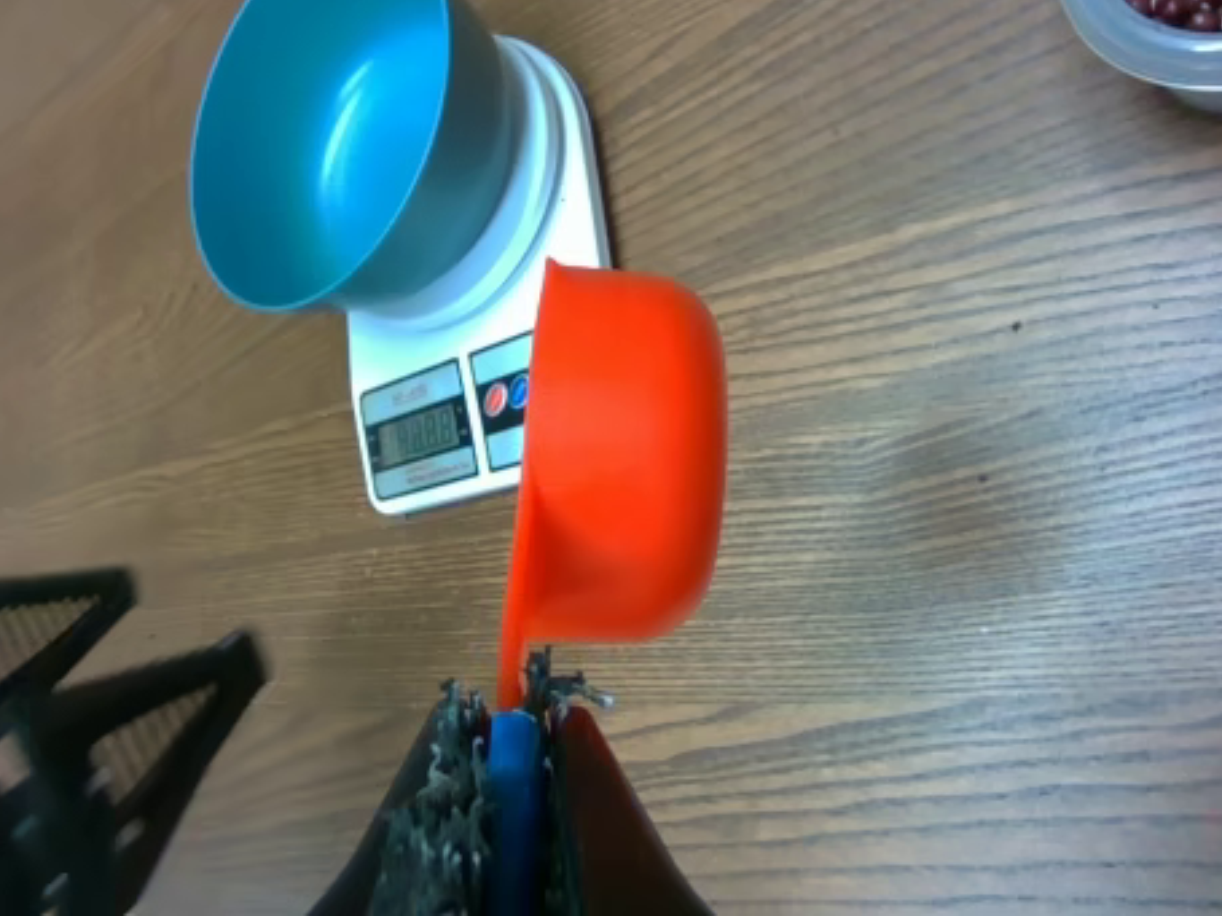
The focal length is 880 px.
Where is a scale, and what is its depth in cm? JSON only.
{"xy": [441, 347], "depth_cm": 40.9}
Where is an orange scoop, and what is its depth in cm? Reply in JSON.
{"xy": [619, 514], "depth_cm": 10.6}
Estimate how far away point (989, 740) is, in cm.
27.5
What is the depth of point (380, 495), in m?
0.431
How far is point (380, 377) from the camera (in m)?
0.432
